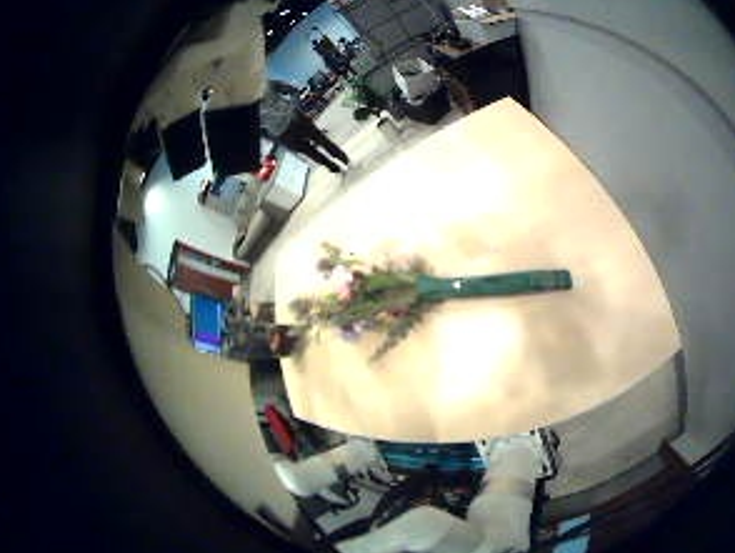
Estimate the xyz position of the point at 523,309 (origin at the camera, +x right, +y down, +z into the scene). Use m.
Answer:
(0.249, 0.069, 0.241)

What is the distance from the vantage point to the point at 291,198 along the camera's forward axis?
2.860 m

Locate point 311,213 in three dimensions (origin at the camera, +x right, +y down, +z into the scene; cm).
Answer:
(-79.3, -78.8, 254.7)

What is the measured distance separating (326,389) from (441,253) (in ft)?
1.822

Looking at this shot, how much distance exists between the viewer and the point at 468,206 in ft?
1.091

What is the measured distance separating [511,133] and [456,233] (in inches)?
11.66

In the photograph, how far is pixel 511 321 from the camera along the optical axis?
0.255 metres

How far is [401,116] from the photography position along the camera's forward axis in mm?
1651

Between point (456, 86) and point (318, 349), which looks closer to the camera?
point (318, 349)

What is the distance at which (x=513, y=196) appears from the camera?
26.2cm

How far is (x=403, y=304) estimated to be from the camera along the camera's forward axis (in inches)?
14.21

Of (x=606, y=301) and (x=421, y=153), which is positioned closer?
(x=606, y=301)

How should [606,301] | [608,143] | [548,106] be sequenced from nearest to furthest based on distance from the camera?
[606,301] < [608,143] < [548,106]

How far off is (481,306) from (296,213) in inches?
122.89

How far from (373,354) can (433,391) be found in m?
0.169

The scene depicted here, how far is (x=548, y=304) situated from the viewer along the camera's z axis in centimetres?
21.0

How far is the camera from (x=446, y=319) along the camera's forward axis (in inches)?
13.58

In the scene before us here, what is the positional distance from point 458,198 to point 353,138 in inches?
106.24

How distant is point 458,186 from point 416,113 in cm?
169.1

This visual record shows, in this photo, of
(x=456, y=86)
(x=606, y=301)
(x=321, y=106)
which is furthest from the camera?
(x=321, y=106)

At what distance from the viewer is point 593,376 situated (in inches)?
5.43

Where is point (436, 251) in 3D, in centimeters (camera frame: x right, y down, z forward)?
(14.2, -5.1, 37.7)
